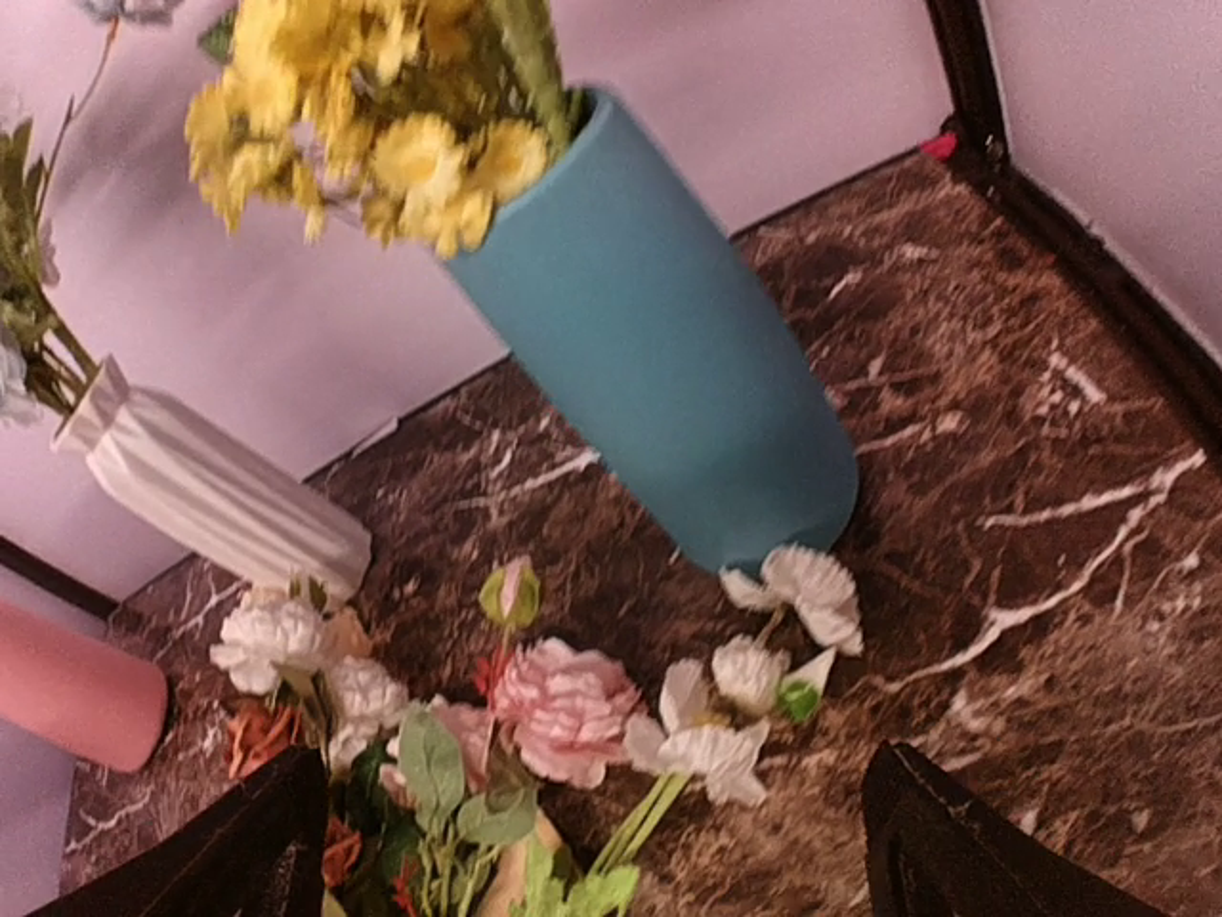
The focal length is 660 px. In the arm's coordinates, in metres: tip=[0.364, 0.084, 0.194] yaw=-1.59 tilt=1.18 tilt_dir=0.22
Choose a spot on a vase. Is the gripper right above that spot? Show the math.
Vase: at (621, 297)
Going straight down, the gripper lands at: (830, 842)
Error right in the image ≈ 0.004 m
Error up in the image ≈ 0.128 m
Image right, in the arm's axes = (cos(yaw), sin(yaw)) = (cos(-1.59), sin(-1.59)) = (-0.019, -1.000)
Image up, in the arm's axes = (-sin(yaw), cos(yaw)) = (1.000, -0.019)
Move = error right × image right + error up × image up = 0.004 × (-0.019, -1.000) + 0.128 × (1.000, -0.019) = (0.128, -0.006) m
New position = tip + move = (0.364, 0.084) + (0.128, -0.006) = (0.492, 0.078) m
Distance to move = √(0.128² + (-0.006)²) = 0.128 m
Lined up (within 0.02 m)? 0.128 ≥ 0.02, so no
